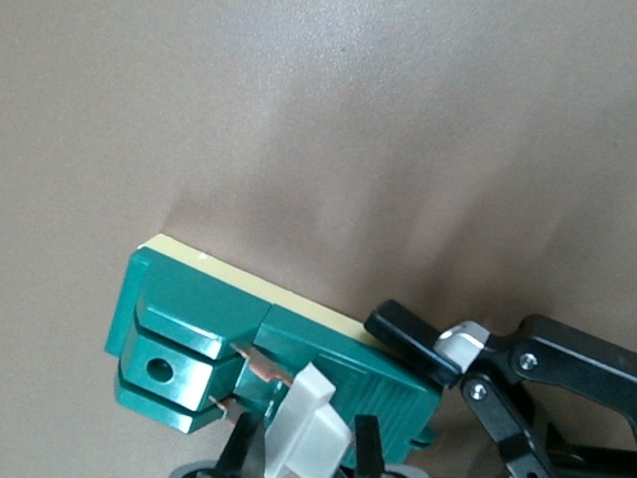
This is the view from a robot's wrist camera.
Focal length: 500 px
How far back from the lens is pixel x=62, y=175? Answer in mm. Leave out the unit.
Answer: 196
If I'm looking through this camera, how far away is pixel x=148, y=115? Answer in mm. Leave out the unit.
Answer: 185
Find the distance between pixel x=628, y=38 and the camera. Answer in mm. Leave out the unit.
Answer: 154
